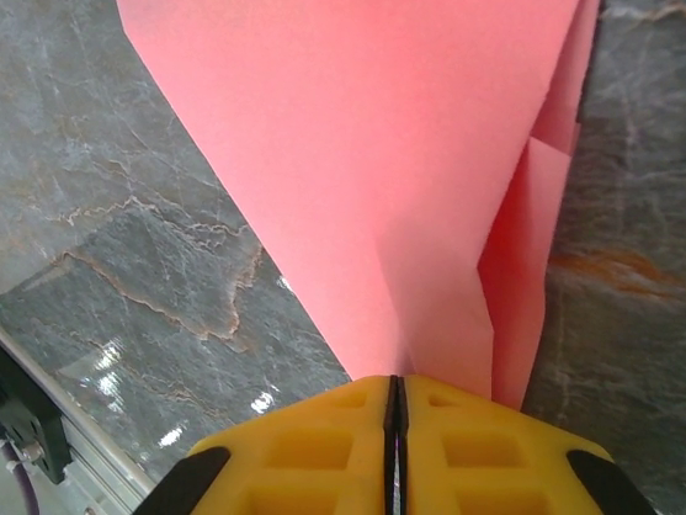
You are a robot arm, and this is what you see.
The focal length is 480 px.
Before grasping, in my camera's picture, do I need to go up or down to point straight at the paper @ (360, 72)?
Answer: Up
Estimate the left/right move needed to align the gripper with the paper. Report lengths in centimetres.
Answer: Left: 0.7cm
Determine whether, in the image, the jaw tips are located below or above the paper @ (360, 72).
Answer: Below
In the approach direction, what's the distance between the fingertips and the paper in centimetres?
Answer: About 1.0cm
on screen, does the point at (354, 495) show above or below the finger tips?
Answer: Below
